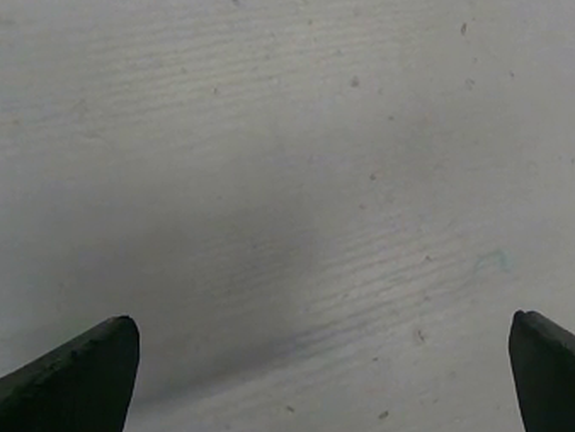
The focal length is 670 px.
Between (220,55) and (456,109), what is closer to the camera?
(220,55)

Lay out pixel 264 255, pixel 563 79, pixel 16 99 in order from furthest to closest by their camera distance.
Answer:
pixel 563 79, pixel 264 255, pixel 16 99

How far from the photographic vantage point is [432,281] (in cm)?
22.2

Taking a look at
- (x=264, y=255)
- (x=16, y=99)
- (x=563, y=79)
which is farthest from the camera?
(x=563, y=79)

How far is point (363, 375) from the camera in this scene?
219 mm

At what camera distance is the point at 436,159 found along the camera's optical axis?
8.64 inches

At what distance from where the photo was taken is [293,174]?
20.8 centimetres

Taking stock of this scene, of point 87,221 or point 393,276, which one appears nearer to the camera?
point 87,221

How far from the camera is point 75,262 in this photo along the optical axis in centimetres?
19.4

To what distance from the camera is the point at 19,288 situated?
19.1cm

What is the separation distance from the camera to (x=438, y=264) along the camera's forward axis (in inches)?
8.76

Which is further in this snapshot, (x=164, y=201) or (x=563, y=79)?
(x=563, y=79)

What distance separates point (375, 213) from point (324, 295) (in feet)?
0.10

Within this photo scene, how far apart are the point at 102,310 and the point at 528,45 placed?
0.17 m

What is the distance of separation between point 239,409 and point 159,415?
2.4 cm

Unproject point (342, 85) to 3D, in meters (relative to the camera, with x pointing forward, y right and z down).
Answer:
(0.209, 0.018, -0.041)

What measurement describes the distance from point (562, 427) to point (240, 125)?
0.13 m

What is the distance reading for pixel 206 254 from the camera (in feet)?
0.67

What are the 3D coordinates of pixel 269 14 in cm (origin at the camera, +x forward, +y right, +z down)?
(20.2, -0.5, -6.1)

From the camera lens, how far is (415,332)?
0.22m

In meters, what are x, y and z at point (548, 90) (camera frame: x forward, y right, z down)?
(0.229, 0.094, -0.045)

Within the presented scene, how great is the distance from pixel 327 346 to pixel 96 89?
105mm

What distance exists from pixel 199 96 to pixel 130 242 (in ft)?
0.15
